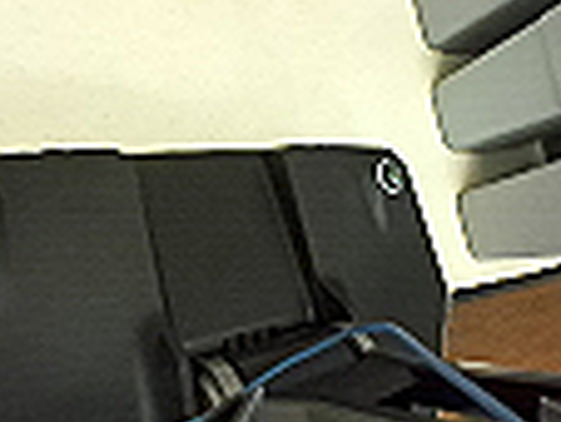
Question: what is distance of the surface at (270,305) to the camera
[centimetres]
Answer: 55.3

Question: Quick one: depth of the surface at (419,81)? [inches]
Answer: 45.5

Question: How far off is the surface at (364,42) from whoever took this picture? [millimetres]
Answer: 1091

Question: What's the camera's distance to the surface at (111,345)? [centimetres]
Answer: 44.7

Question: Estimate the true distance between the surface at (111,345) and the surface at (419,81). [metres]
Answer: 0.997

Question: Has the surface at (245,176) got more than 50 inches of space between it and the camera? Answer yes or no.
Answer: No

